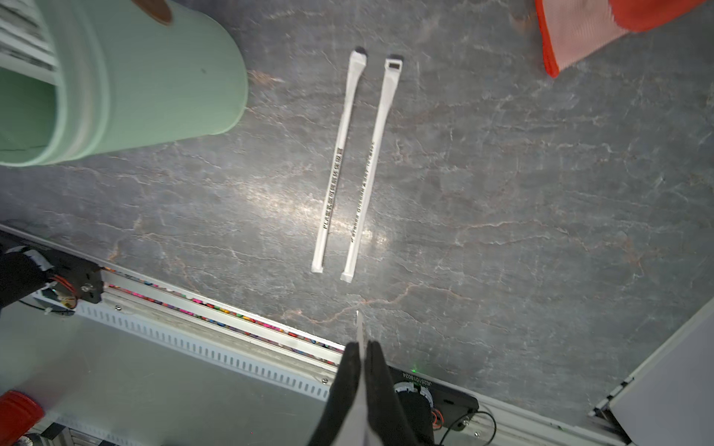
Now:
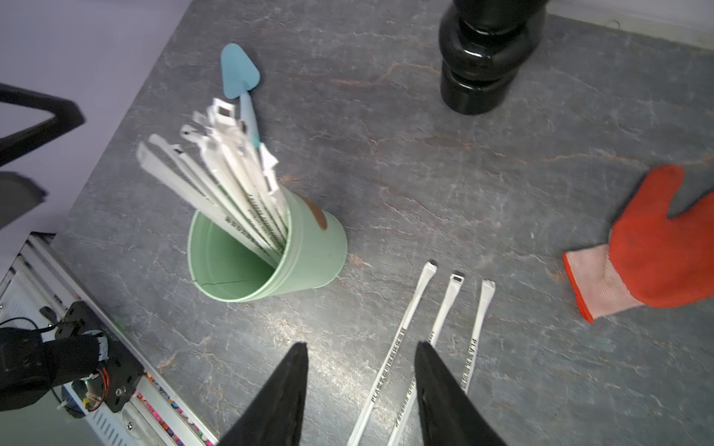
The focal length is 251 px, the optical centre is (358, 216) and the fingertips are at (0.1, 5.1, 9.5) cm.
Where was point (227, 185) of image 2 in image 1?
out of view
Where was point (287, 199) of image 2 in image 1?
out of view
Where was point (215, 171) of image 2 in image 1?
out of view
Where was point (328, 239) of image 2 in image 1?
[184, 41]
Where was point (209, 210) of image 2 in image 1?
out of view
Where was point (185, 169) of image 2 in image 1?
out of view
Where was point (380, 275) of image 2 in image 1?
[298, 90]
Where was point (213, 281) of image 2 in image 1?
[18, 145]
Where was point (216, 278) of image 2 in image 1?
[24, 141]
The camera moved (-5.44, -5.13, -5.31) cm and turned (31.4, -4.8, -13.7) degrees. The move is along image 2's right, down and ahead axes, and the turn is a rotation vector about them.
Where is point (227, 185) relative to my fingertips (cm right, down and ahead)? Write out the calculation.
Same point in image 1: out of view, so can't triangulate
Estimated depth ≈ 19.2 cm
Right of the camera ≈ -10.1 cm
Down from the camera ≈ -2.2 cm
From the fingertips = (right, down, depth) - fingertips = (-10.1, -2.2, 19.2) - (0.1, 5.1, 9.5) = (-10.2, -7.3, 9.7) cm
Between the fingers? no
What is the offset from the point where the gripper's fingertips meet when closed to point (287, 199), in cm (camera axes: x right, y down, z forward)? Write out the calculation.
Same point in image 1: out of view, so can't triangulate
Estimated depth ≈ 21.0 cm
Right of the camera = (x - centre x) · depth / focal length = (287 - 358) · 21.0 / 251 = -5.9 cm
Down from the camera = (y - centre y) · depth / focal length = (199 - 216) · 21.0 / 251 = -1.4 cm
From the fingertips = (right, down, depth) - fingertips = (-5.9, -1.4, 21.0) - (0.1, 5.1, 9.5) = (-6.0, -6.5, 11.5) cm
Between the fingers? no
